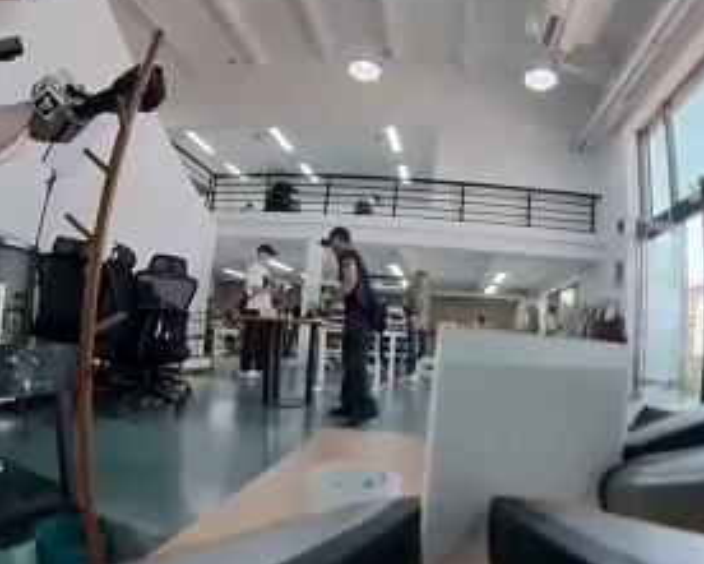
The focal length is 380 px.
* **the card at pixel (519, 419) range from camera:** 103 millimetres.
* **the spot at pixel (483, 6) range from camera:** 4621 millimetres.
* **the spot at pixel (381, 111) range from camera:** 6125 millimetres.
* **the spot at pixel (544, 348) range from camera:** 106 millimetres.
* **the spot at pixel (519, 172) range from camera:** 5789 millimetres.
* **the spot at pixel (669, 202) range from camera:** 4039 millimetres.
